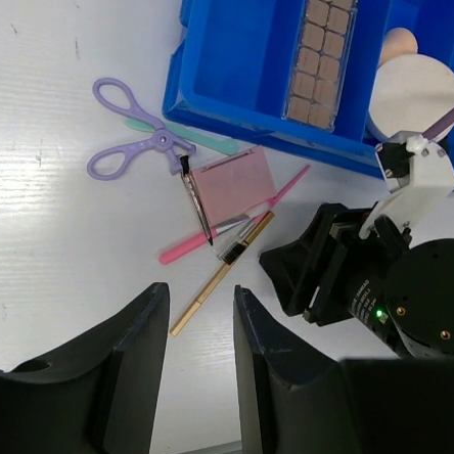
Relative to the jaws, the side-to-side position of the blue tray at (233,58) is 2.1 cm right.
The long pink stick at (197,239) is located 22.5 cm from the end effector's fingertips.
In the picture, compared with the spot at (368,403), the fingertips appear higher.
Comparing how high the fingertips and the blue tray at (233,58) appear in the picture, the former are lower.
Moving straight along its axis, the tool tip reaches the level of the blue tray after 28.1 cm.
